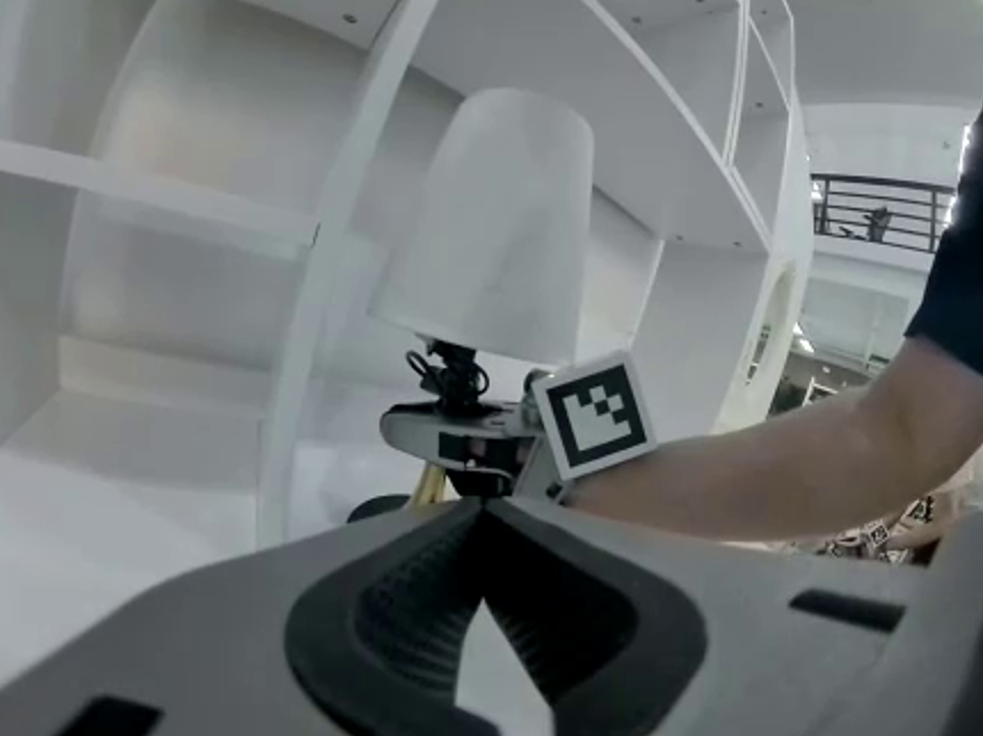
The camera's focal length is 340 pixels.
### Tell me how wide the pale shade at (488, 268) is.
4.3in.

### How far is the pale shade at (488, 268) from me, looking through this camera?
7.7in.

